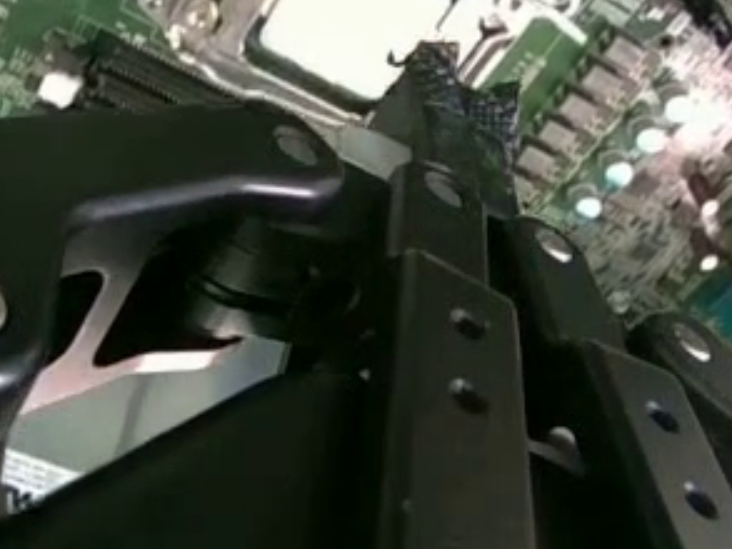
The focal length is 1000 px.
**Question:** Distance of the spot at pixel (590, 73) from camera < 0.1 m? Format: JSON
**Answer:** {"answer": false}

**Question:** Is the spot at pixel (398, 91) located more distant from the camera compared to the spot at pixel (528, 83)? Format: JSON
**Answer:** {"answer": false}

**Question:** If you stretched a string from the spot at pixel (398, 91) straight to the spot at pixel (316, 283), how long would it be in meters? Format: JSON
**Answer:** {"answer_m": 0.051}

